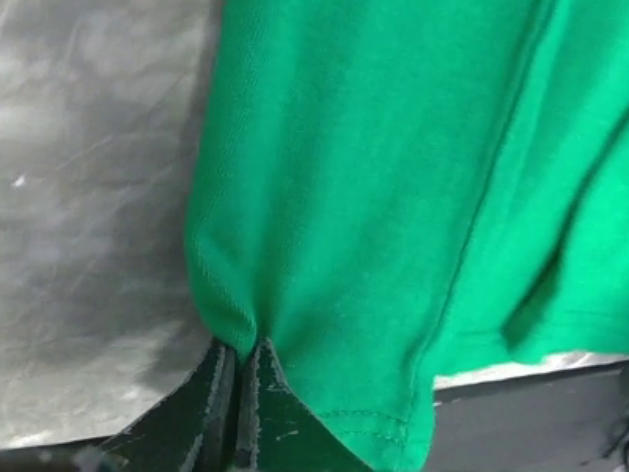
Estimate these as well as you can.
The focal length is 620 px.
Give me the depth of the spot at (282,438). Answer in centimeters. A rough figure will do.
The spot at (282,438) sits about 8 centimeters away.
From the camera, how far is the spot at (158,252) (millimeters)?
Looks like 145 millimeters.
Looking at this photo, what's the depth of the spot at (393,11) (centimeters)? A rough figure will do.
Roughly 15 centimeters.
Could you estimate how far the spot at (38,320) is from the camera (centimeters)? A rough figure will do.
The spot at (38,320) sits about 14 centimeters away.
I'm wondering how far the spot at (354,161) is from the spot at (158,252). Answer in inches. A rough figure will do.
They're about 2 inches apart.
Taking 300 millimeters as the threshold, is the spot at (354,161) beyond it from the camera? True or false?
false
